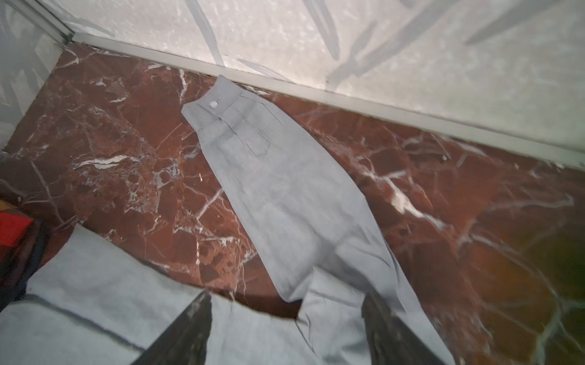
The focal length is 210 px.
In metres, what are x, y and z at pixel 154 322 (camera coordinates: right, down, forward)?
(-0.171, 0.170, 0.268)

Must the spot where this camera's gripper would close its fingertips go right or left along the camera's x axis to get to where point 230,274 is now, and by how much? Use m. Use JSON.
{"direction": "left", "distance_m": 0.071}

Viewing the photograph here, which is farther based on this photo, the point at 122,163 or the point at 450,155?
the point at 122,163

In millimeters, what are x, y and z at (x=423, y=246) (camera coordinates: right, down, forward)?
(167, 71, 247)

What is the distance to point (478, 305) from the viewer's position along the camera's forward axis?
0.226 metres

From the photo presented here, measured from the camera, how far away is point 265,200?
0.283 m

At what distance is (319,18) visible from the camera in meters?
0.237

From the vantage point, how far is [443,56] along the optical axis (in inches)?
8.88

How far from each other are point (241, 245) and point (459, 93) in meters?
0.333

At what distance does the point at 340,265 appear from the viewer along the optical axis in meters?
0.250

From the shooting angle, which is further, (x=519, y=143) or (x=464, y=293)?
(x=519, y=143)

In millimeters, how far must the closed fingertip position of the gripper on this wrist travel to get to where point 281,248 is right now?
169

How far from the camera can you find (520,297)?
22.2cm

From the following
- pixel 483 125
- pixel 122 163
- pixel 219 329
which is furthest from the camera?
pixel 122 163

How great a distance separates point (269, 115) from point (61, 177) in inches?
14.28

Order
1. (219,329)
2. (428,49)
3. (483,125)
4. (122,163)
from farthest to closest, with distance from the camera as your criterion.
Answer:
1. (122,163)
2. (483,125)
3. (219,329)
4. (428,49)

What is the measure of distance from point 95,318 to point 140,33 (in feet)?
1.454

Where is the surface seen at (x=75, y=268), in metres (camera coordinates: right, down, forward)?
(-0.307, 0.116, 0.301)

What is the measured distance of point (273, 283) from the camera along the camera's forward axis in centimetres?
25.9

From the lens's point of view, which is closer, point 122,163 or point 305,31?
point 305,31

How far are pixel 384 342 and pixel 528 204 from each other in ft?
1.001

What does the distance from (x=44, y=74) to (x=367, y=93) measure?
26.85 inches

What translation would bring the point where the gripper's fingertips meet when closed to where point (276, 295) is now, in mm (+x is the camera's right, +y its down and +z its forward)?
(-10, 80, 162)

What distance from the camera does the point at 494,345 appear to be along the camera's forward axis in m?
0.216

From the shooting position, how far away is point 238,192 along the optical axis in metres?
0.292

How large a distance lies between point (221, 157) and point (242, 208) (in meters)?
0.077

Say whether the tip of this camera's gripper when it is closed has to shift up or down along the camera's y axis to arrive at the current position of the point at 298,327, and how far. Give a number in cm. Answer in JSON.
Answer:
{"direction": "down", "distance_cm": 10.6}
